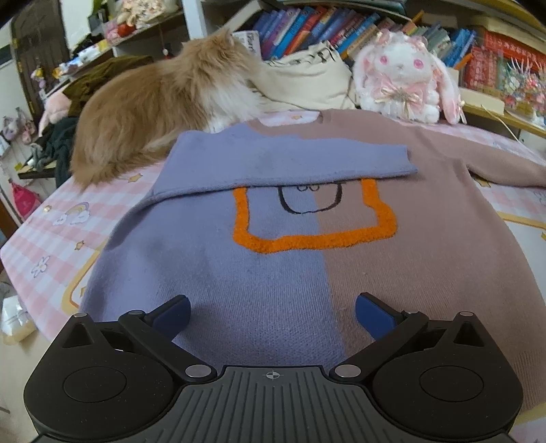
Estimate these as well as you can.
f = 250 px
**Question:** Depth estimate for the surface at x=449, y=137, please. Measure in centimetres. Number only.
**Answer:** 32.0

**Question:** Could you figure out which of the surface at x=101, y=126 and the surface at x=239, y=84 is farther away?
**Answer:** surface at x=239, y=84

**Question:** In this image, is the surface at x=233, y=83 over 20 centimetres away from the camera? Reply YES or NO.
**Answer:** YES.

**Question:** quick q: the surface at x=402, y=92 farther from cam than the surface at x=420, y=324? Reply YES or NO.
**Answer:** YES.

**Question:** Guess how far the surface at x=312, y=253 is from the lens. Measure in centimetres. Number only.
**Answer:** 18.7

**Question:** I'd like to know the distance between the surface at x=101, y=126 and the surface at x=312, y=253. Measure in centimetres. Number only.
**Answer:** 40.5

